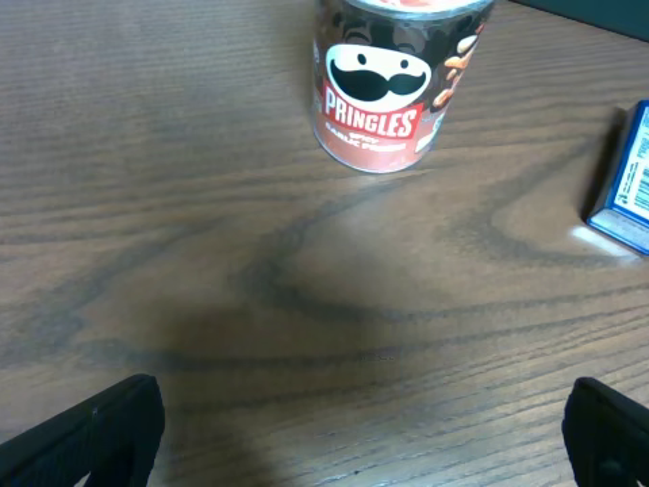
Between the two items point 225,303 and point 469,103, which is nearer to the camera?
point 225,303

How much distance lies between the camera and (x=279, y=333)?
19.5 cm

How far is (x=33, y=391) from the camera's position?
184 mm

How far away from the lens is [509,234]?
0.707ft

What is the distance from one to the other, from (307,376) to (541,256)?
12.8cm

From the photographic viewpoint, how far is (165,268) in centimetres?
20.4

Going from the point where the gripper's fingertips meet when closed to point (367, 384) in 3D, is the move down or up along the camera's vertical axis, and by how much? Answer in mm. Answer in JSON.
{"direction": "down", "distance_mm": 27}

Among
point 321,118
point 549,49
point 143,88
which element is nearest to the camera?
point 321,118

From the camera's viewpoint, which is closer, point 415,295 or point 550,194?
point 415,295

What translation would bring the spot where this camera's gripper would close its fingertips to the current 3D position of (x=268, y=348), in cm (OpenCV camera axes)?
(-3.1, 1.2, 9.8)

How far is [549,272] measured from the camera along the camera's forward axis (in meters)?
0.209

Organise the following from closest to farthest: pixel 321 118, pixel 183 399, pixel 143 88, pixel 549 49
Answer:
pixel 183 399 → pixel 321 118 → pixel 143 88 → pixel 549 49

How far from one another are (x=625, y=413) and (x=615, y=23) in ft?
0.952

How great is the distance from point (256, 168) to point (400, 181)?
7.3 centimetres

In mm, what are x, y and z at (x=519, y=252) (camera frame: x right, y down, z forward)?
(98, 4, 212)

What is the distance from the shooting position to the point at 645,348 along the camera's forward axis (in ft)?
0.647

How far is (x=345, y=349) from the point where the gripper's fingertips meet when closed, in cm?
9.9

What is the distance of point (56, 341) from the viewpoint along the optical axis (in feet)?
0.628

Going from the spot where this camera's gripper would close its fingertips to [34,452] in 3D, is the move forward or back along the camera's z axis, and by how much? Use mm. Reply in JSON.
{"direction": "back", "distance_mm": 29}

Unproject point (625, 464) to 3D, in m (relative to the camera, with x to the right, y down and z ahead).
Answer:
(0.051, 0.038, 0.070)

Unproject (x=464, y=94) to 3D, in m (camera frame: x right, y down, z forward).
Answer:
(0.080, -0.086, 0.246)

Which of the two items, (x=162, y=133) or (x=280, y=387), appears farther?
(x=162, y=133)

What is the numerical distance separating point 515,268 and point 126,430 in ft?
0.596

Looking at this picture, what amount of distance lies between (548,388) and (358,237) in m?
0.111

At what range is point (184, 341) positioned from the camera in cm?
19.3

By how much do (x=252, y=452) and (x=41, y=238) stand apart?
134 mm

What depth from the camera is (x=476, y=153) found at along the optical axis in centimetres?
23.2
